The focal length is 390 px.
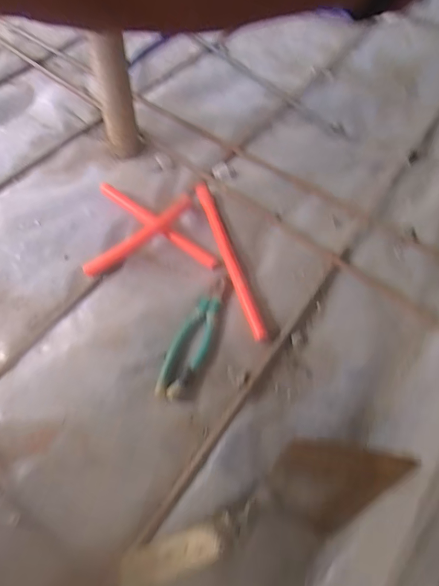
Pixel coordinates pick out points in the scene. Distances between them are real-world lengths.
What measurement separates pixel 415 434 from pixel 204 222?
0.46m

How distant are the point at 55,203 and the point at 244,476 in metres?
0.56

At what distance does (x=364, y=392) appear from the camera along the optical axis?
0.56 m

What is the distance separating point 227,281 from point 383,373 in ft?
0.90

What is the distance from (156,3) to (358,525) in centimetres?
51.3

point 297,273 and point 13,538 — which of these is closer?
point 13,538

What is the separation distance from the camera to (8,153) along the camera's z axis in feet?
2.63

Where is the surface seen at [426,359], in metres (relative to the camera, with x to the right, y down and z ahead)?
(0.306, 0.099, 0.577)

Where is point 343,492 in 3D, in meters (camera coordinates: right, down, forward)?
(0.142, 0.228, 0.444)

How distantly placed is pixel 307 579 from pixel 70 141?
0.84 m

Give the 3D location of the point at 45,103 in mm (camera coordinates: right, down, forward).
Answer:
(-402, -438, 900)

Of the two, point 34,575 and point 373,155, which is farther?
point 373,155

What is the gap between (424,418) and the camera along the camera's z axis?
535 mm

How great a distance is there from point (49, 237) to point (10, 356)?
21.3cm

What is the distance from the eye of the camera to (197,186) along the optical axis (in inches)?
28.68

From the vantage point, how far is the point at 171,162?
788mm

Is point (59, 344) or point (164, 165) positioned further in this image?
point (164, 165)

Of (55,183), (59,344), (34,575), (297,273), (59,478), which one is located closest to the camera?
(34,575)

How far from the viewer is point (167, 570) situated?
0.40m

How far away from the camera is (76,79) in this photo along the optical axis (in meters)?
0.95

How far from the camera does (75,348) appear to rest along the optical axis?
56.2 cm

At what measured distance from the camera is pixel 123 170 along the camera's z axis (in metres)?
0.80

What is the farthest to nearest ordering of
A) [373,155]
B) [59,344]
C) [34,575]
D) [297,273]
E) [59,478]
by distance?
[373,155] → [297,273] → [59,344] → [59,478] → [34,575]
